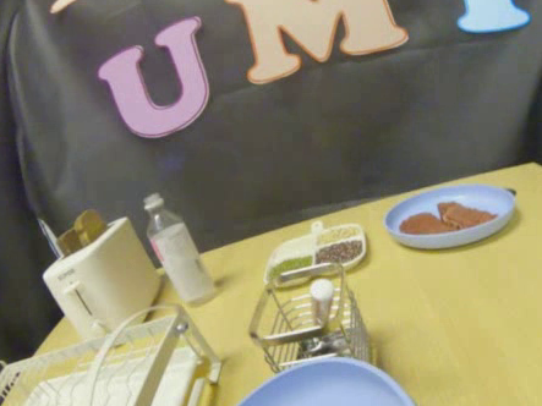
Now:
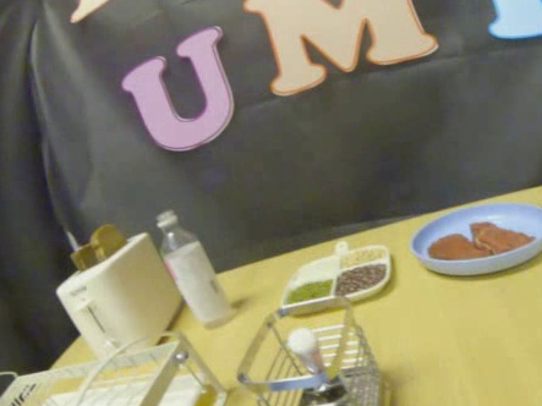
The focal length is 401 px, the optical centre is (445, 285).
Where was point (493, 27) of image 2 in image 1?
[462, 21]
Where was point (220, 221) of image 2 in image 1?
[192, 206]
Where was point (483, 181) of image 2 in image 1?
[447, 165]
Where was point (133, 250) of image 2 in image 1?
[117, 233]
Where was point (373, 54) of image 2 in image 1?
[347, 45]
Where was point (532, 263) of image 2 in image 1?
[496, 237]
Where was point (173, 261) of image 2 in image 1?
[159, 241]
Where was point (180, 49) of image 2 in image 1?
[158, 39]
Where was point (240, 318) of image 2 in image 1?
[223, 295]
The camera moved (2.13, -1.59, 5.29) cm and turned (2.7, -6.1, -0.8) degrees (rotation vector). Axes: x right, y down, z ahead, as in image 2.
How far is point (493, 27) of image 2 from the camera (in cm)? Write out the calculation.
Match in image 1: (462, 21)
Lens distortion: too large to triangulate
Depth ≈ 70.3 cm
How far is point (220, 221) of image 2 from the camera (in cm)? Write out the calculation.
Match in image 1: (192, 206)
Lens distortion: too large to triangulate
Depth ≈ 88.2 cm
